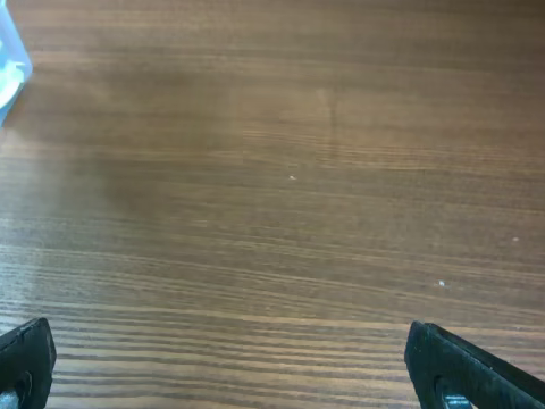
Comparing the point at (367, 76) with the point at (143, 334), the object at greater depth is the point at (367, 76).
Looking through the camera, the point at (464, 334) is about 21 cm away.
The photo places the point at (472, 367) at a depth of 7 cm.
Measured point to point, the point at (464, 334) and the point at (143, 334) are 18 cm apart.
